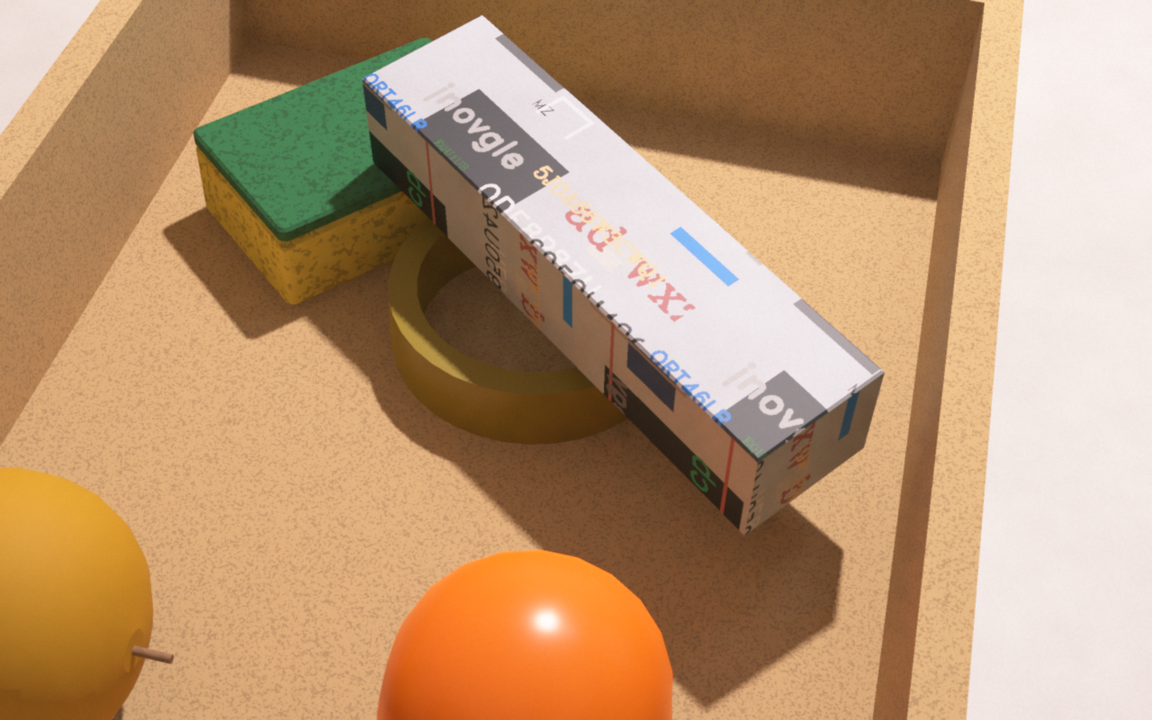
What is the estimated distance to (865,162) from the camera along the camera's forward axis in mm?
608

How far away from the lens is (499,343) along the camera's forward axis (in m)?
0.54

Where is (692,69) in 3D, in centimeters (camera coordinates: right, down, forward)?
(4.3, -10.8, 60.5)

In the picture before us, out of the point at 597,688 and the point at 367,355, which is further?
the point at 367,355

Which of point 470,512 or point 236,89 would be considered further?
point 236,89

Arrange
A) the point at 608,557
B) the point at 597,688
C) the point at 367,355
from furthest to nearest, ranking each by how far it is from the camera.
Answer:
the point at 367,355
the point at 608,557
the point at 597,688

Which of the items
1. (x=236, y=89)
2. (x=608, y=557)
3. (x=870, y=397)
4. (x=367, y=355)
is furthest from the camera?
(x=236, y=89)

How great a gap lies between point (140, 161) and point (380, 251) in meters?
0.09

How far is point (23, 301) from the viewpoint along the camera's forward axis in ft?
1.64

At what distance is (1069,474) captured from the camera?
1.686 ft

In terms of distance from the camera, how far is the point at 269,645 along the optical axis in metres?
0.46

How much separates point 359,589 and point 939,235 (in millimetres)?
231

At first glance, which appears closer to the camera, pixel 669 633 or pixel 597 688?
pixel 597 688

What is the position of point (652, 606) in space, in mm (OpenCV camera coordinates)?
(22, 71, 471)

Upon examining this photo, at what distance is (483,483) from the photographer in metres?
0.50

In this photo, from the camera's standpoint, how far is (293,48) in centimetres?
64.1

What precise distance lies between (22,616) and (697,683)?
18.2cm

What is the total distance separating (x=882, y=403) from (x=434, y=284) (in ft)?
0.51

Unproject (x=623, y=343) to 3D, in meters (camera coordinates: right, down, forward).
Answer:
(0.013, -0.005, 0.456)

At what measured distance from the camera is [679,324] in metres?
0.45

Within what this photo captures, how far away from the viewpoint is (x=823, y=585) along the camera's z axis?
1.569 feet

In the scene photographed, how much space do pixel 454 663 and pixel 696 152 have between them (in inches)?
11.32

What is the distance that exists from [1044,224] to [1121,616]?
0.17 metres
